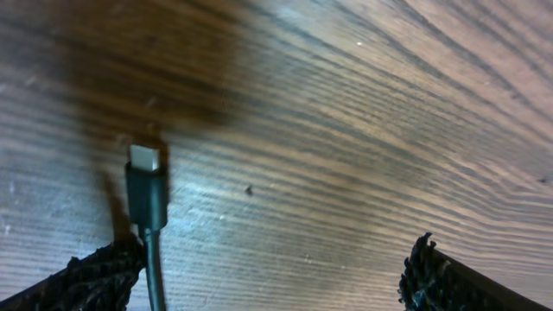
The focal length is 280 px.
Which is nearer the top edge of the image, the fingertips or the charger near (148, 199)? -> the charger near (148, 199)
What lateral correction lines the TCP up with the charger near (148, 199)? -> left 3.9 centimetres
